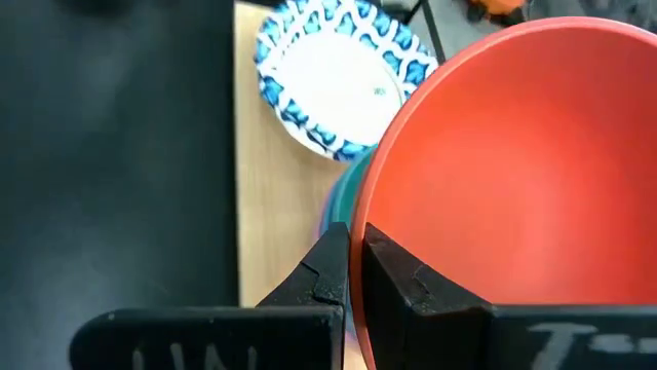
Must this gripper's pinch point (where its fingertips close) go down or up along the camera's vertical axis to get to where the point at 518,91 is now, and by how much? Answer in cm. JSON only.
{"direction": "up", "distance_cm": 5.4}

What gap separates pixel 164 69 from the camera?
0.34 metres

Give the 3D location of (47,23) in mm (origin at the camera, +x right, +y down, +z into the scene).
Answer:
(-263, -151, 307)

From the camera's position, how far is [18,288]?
229 mm

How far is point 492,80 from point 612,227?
0.09m

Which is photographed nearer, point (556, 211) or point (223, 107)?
point (556, 211)

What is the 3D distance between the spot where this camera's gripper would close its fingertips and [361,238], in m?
0.02

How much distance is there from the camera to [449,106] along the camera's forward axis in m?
0.12

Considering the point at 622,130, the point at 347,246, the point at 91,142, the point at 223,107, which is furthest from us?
the point at 223,107

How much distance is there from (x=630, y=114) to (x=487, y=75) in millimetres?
66

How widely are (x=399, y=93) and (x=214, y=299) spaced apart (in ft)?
0.89

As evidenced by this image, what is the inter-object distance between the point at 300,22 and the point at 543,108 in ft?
0.86

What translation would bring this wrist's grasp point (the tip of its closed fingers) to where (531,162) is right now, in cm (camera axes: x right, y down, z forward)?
(7.6, -2.8, 3.3)

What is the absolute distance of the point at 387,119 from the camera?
0.35 m

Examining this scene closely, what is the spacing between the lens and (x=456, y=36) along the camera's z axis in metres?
2.15

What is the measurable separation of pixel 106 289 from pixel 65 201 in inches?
3.03

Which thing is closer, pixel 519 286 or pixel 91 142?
pixel 519 286

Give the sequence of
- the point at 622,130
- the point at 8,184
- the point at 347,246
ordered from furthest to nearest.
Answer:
the point at 8,184 > the point at 622,130 > the point at 347,246

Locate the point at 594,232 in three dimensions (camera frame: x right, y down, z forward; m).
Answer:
(0.119, 0.021, 0.148)

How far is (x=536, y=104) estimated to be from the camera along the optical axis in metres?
0.13

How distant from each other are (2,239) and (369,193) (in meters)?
0.28

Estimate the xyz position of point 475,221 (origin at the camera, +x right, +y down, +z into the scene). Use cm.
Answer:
(6.3, 1.6, 14.3)

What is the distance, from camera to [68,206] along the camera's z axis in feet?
0.85

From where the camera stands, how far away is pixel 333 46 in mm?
361

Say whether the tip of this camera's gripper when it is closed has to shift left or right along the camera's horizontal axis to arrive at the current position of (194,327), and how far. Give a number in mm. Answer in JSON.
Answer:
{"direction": "left", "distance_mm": 24}

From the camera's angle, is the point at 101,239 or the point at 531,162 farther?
the point at 101,239

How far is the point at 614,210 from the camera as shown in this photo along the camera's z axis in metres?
0.14
